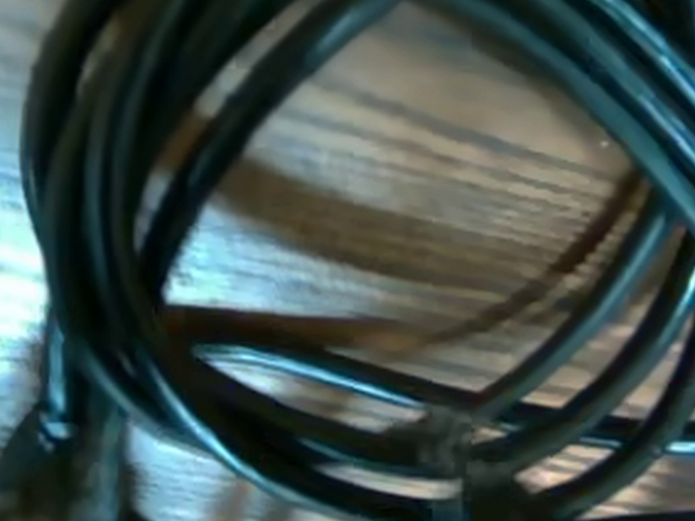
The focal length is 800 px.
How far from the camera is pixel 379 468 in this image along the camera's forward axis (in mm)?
118

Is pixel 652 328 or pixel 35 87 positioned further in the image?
pixel 652 328

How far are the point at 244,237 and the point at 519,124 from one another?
4.1cm

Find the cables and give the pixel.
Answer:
[82,222]

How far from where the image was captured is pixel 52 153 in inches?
3.56

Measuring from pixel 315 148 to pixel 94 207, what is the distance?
0.032 metres

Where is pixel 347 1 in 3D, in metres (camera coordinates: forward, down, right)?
(0.089, -0.029, 0.000)

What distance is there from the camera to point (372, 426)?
0.133 m

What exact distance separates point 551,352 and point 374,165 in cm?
4.1

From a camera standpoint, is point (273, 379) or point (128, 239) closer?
point (128, 239)

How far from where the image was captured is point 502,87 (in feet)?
0.353

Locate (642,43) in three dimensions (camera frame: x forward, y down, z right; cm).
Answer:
(9.6, -2.6, 3.5)

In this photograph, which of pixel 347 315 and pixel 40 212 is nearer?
pixel 40 212

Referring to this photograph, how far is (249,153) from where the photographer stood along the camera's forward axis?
106 millimetres

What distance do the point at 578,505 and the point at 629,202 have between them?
0.157 ft

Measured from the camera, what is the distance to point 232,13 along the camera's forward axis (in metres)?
0.085

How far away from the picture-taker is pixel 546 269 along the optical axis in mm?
124

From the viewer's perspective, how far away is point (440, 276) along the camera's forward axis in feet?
0.400
